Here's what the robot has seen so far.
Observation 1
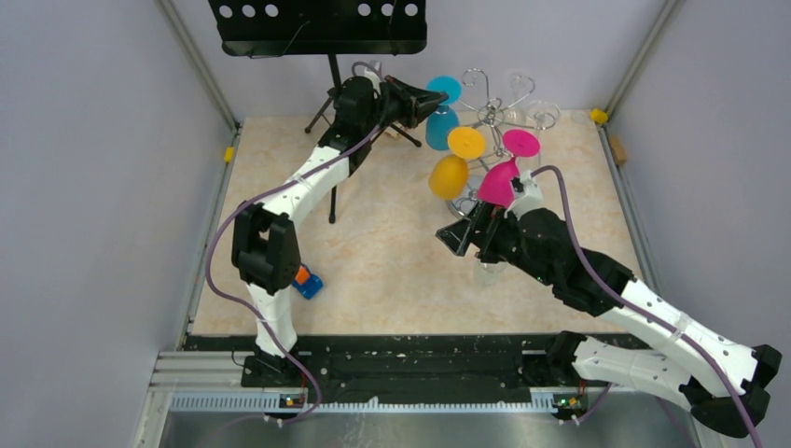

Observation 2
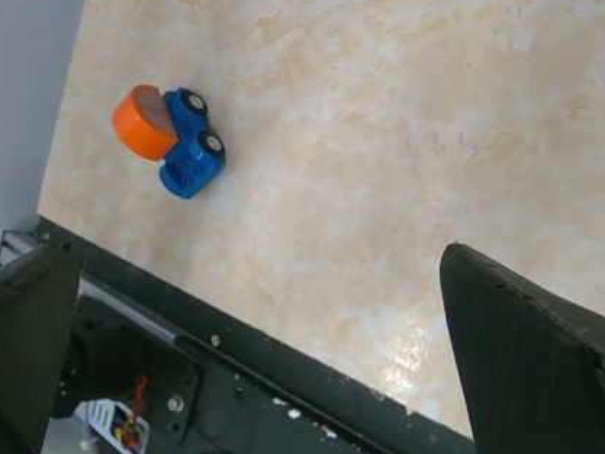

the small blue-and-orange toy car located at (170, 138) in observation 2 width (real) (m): 0.10
